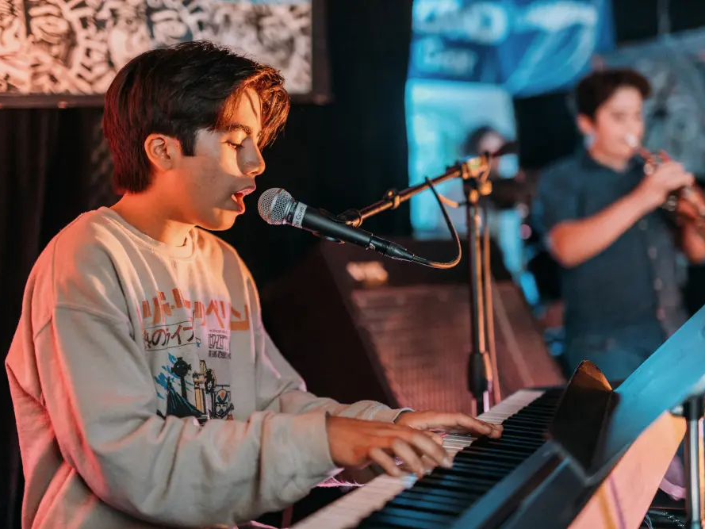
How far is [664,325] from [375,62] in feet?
5.30

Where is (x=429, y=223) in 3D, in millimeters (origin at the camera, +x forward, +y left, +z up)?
(4082, -401, 215)

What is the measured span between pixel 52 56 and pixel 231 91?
87cm

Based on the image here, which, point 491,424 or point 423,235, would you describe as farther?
point 423,235

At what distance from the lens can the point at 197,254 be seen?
68.2 inches

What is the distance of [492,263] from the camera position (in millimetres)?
3131

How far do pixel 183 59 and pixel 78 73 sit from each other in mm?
770

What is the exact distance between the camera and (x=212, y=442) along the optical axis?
4.07 ft

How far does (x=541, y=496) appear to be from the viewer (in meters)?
1.04

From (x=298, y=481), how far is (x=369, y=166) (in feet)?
7.42

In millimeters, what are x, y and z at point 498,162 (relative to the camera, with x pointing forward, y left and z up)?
(4176, -779, 542)

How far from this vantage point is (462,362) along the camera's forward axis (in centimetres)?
274

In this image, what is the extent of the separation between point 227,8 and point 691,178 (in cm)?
181

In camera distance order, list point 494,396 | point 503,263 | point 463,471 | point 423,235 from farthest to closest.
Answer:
point 423,235 → point 503,263 → point 494,396 → point 463,471

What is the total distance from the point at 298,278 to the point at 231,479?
1.48 meters

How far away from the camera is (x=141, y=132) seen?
159 centimetres

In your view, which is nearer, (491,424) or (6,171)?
(491,424)

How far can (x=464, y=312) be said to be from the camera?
285 centimetres

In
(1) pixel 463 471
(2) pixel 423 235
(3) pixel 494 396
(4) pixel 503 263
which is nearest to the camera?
(1) pixel 463 471

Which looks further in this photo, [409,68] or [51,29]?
[409,68]

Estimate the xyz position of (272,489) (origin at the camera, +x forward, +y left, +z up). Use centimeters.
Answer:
(122, 12, -35)

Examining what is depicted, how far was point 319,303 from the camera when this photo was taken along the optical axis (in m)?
2.61

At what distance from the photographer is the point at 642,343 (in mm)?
3060
